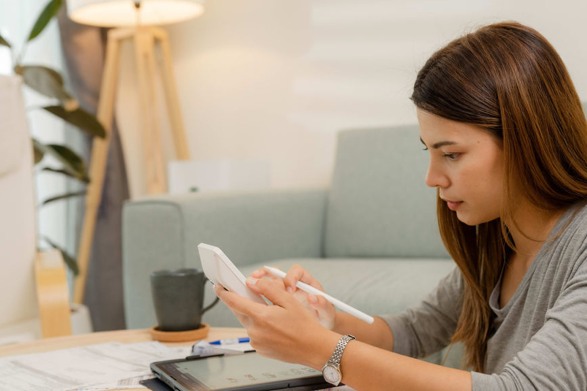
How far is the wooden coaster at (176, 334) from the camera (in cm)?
106.2
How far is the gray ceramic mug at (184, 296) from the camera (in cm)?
106.2
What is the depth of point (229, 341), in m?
1.02
